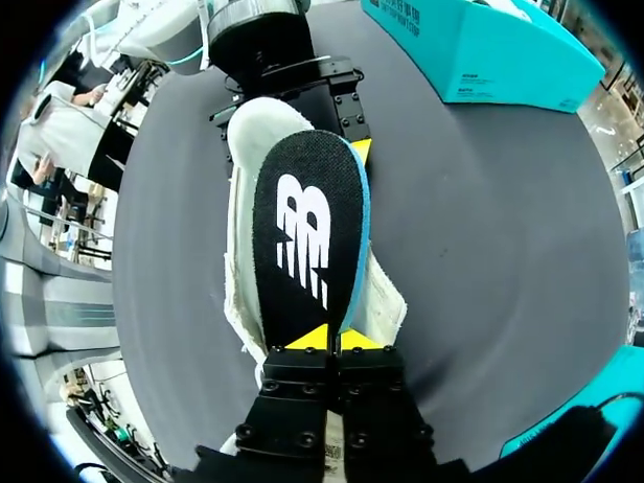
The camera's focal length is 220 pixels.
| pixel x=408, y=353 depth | 16.0 cm. |
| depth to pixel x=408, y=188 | 18.5 cm. |
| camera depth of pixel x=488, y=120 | 17.0 cm. |
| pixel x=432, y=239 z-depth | 17.2 cm. |
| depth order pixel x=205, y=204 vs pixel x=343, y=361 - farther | Pixel x=205, y=204. |
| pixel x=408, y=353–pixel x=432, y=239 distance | 10.1 cm. |
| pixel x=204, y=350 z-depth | 21.4 cm. |
